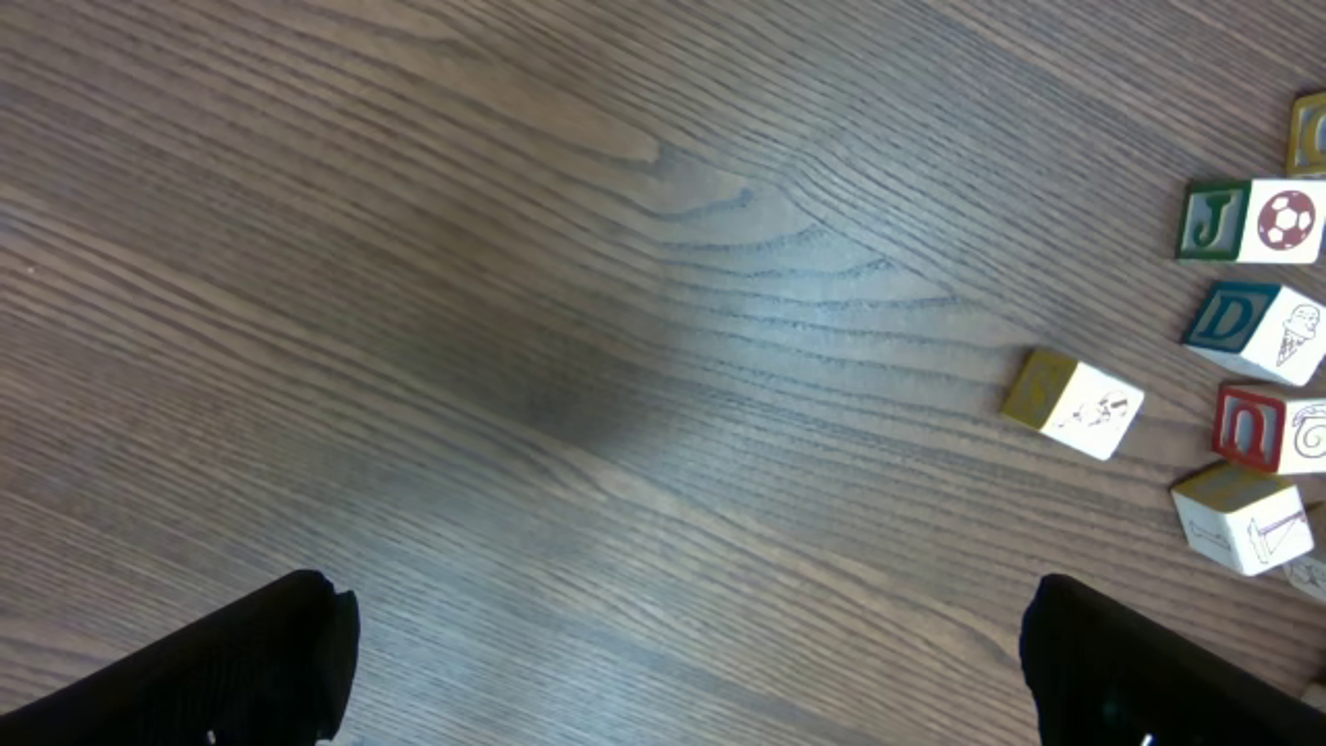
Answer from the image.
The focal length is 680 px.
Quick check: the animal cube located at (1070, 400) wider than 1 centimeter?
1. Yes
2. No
1. Yes
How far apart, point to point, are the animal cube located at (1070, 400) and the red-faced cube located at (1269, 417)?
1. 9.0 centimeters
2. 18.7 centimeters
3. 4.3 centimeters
1. 9.0 centimeters
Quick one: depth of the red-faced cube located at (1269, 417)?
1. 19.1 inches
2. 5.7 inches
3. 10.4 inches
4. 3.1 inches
3. 10.4 inches
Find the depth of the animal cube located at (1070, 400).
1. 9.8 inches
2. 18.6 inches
1. 9.8 inches
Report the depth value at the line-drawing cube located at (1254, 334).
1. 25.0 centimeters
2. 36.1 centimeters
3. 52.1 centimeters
1. 25.0 centimeters
